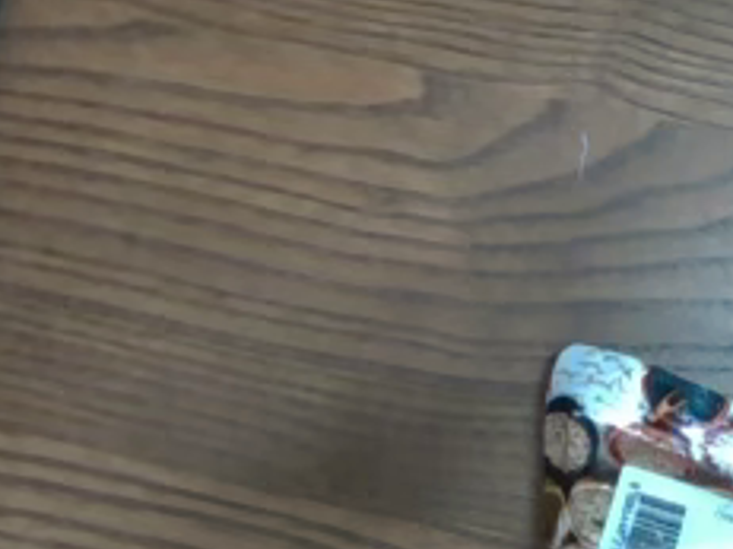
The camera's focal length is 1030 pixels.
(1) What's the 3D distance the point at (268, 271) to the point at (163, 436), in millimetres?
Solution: 54 millimetres
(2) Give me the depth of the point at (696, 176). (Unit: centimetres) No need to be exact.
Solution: 27 centimetres
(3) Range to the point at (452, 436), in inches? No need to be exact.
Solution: 11 inches
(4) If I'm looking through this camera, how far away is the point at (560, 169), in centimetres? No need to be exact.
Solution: 28 centimetres
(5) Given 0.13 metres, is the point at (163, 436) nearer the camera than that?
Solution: No
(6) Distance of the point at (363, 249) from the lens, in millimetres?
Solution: 290 millimetres
